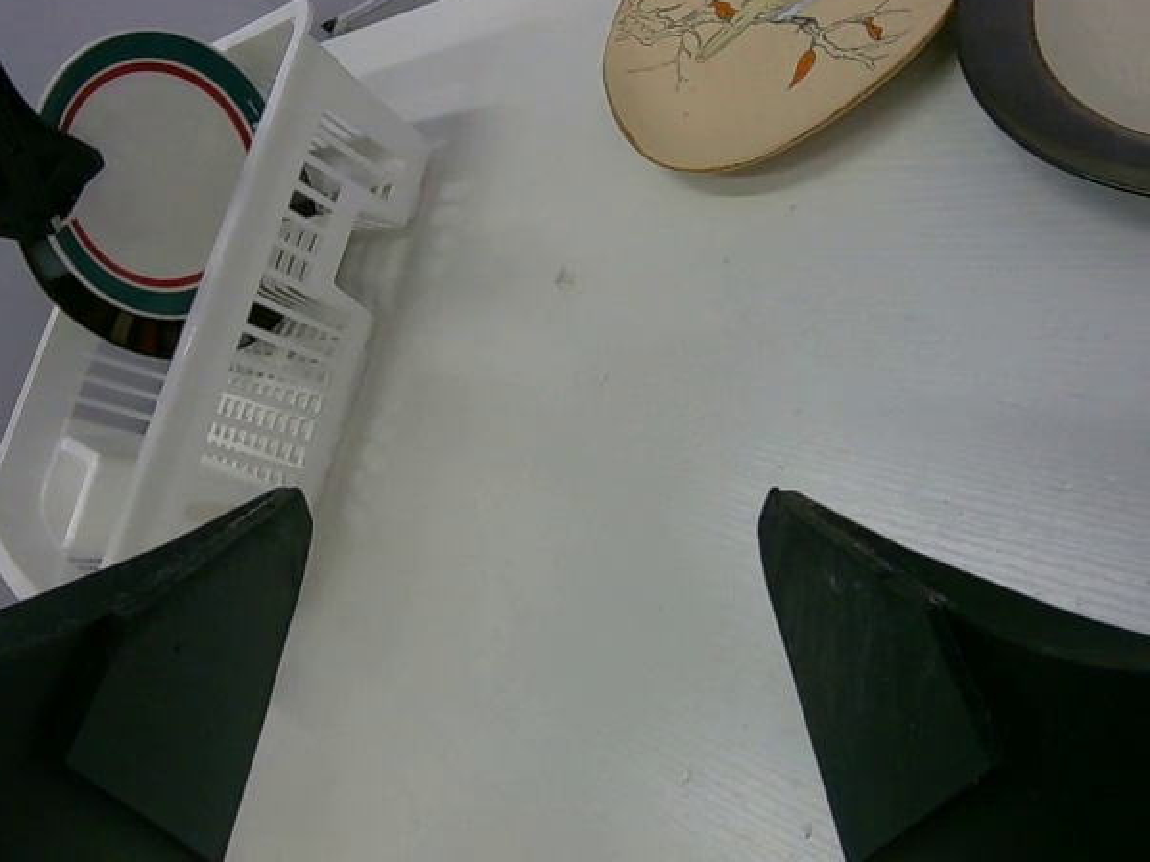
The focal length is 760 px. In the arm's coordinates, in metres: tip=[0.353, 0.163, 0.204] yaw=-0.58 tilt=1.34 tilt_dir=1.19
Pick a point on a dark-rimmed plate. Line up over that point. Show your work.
Dark-rimmed plate: at (1074, 56)
Where the gripper would land: (866, 612)
Offset right in the image ≈ 0.118 m
Offset up in the image ≈ 0.194 m
Image right, in the arm's axes = (cos(yaw), sin(yaw)) = (cos(-0.58), sin(-0.58)) = (0.836, -0.548)
Image up, in the arm's axes = (-sin(yaw), cos(yaw)) = (0.548, 0.836)
Move = offset right · image right + offset up · image up = 0.118 · (0.836, -0.548) + 0.194 · (0.548, 0.836) = (0.205, 0.098) m
New position = tip + move = (0.353, 0.163) + (0.205, 0.098) = (0.558, 0.261) m
Length of the move = √(0.205² + 0.098²) = 0.227 m
Already lined up (within 0.02 m)? 0.227 ≥ 0.02, so no
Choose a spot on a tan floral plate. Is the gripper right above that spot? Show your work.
Tan floral plate: at (786, 37)
Where the gripper would land: (866, 612)
Offset right in the image ≈ 0.014 m (measured parallel to the ground, though from here the point appears left of the landing spot)
Offset up in the image ≈ 0.284 m
Image right, in the arm's axes = (cos(yaw), sin(yaw)) = (cos(-0.58), sin(-0.58)) = (0.836, -0.548)
Image up, in the arm's axes = (-sin(yaw), cos(yaw)) = (0.548, 0.836)
Move = offset right · image right + offset up · image up = 0.014 · (0.836, -0.548) + 0.284 · (0.548, 0.836) = (0.167, 0.230) m
New position = tip + move = (0.353, 0.163) + (0.167, 0.230) = (0.520, 0.393) m
Length of the move = √(0.167² + 0.230²) = 0.284 m
Lined up (within 0.02 m)? 0.284 ≥ 0.02, so no
